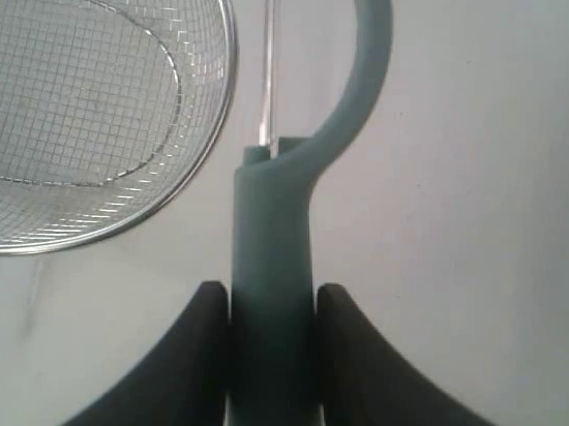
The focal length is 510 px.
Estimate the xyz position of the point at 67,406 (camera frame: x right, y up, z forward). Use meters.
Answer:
(-0.129, -0.115, 0.304)

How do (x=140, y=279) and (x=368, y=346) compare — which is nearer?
(x=368, y=346)

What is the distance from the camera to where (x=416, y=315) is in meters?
0.288

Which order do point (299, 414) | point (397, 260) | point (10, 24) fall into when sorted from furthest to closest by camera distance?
point (10, 24), point (397, 260), point (299, 414)

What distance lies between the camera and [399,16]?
12.28 inches

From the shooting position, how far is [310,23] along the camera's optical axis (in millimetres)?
318

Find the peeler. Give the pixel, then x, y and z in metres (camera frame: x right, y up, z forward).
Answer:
[269, 238], at (-0.003, -0.005, 0.107)

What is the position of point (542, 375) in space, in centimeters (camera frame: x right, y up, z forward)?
(13.5, -8.5, 27.6)

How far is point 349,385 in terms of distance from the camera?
8.1cm

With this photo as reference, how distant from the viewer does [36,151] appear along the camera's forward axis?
32.5cm

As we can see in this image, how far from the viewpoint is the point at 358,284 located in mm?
293

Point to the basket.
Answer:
(230, 77)

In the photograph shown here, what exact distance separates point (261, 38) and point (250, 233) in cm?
24.2

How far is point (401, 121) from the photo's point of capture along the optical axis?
303mm

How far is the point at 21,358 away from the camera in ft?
1.011

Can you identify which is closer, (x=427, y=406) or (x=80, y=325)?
(x=427, y=406)

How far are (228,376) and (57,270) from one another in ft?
0.802

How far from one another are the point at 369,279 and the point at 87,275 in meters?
0.171

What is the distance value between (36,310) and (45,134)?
111 millimetres
